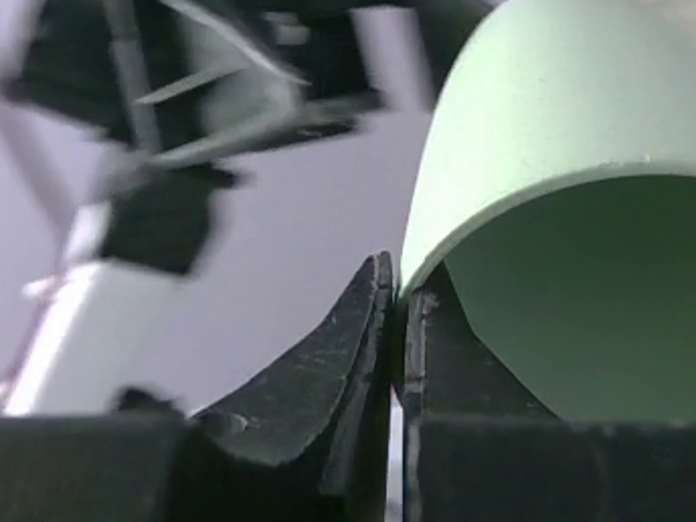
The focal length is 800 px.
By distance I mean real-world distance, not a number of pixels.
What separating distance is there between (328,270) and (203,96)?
2.074ft

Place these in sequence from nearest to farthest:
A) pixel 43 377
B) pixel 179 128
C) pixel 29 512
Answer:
pixel 29 512 < pixel 179 128 < pixel 43 377

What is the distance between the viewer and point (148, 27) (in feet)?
0.95

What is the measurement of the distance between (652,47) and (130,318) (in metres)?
0.38

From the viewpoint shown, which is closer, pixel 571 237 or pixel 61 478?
pixel 61 478

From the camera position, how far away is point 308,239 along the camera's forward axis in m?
0.90

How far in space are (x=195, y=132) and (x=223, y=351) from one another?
0.64 meters

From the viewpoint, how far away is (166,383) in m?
0.92

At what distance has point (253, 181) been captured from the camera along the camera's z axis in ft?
2.79

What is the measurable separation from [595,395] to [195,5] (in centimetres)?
18.4

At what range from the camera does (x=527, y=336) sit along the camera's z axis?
0.562 feet

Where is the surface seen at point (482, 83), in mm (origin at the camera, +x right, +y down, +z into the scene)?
(26, -34, 148)

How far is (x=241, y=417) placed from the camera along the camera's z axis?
7.8cm

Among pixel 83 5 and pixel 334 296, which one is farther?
pixel 334 296

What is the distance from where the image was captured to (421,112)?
86.7 centimetres

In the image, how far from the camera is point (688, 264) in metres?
0.16

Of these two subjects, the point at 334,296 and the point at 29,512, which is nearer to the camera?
the point at 29,512

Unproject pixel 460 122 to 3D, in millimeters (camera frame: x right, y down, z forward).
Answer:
(21, -25, 143)

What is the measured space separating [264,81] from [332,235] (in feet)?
2.14

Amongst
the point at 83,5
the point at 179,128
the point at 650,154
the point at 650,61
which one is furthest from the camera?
the point at 83,5

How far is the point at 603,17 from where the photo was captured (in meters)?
0.15

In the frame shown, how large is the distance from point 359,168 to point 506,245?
2.309ft

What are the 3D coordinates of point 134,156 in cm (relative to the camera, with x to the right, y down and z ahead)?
(-11.0, -5.5, 42.2)
